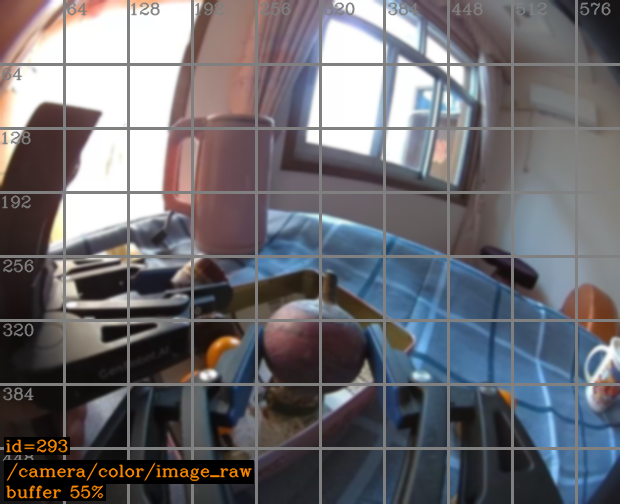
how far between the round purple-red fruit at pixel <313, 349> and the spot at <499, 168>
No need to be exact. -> 2643mm
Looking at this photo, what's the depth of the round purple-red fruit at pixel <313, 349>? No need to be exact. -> 92mm
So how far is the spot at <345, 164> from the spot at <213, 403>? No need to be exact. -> 1333mm
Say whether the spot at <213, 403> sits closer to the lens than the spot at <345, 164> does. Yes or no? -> Yes
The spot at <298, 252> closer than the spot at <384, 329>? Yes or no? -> No
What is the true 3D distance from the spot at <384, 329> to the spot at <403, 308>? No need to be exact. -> 93mm
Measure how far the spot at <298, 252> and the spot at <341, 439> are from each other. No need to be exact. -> 301mm
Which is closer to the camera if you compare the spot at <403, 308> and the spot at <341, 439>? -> The spot at <341, 439>
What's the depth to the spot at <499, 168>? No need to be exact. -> 1673mm
